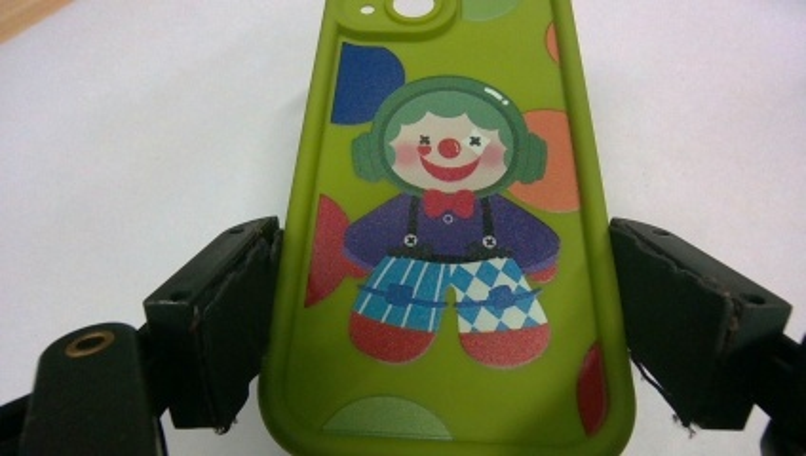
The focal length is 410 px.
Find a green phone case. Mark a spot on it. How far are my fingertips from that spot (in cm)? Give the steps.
Where the fingertips would meet: pixel (438, 255), depth ~ 11.4 cm
Green phone case: pixel (449, 346), depth ~ 8.0 cm
Ahead = object depth - fingertip depth = 8.0 - 11.4 = -3.4 cm
Right of the fingertips ~ -0.1 cm
Down from the fingertips ~ 1.5 cm
Total distance = sqrt(ahead**2 + right**2 + down**2) = sqrt((-3.4)**2 + (-0.1)**2 + 1.5**2) = 3.7 cm
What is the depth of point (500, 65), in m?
0.106
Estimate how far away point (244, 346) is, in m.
0.073
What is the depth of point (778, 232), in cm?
14.4
